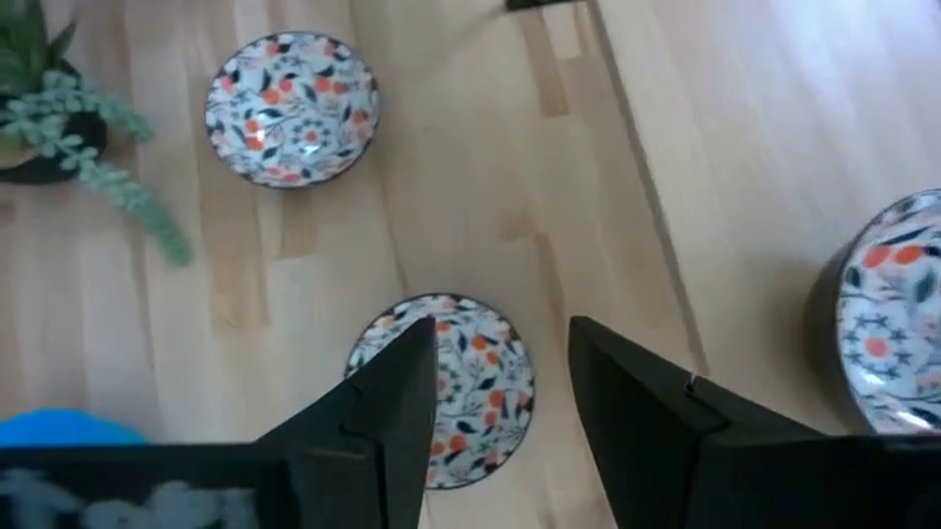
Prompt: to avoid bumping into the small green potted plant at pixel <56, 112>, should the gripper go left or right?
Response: right

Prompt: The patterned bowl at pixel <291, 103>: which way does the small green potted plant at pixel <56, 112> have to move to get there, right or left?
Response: right

